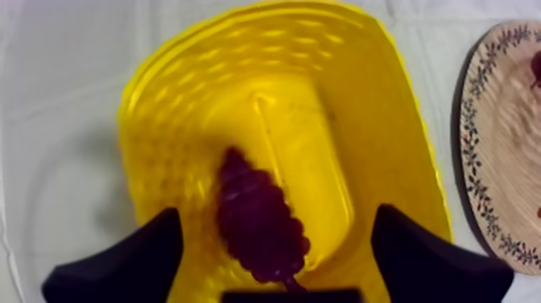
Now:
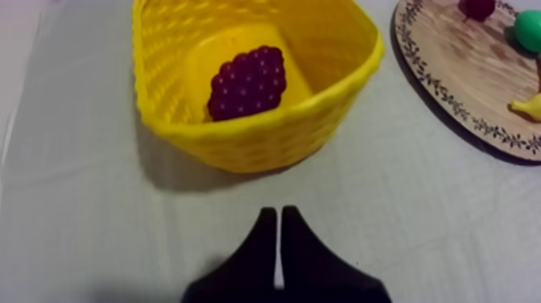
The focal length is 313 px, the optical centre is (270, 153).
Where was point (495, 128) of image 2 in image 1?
[517, 244]
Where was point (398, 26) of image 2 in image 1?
[465, 102]
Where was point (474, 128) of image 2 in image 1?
[498, 247]
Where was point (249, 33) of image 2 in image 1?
[281, 90]
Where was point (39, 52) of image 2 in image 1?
[10, 67]
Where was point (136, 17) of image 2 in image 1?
[130, 162]
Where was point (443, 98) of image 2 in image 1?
[483, 213]
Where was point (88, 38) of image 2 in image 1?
[64, 56]
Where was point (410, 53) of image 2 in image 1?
[468, 149]
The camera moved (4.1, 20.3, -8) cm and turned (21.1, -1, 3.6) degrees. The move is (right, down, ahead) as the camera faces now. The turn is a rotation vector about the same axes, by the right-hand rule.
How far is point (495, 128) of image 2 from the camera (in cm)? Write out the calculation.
In image 1: (517, 244)
Lens distortion: too large to triangulate
Depth by eye ~ 28.7 cm
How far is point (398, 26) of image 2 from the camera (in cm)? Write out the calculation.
In image 1: (465, 102)
Lens distortion: too large to triangulate
Depth by eye ~ 35.7 cm
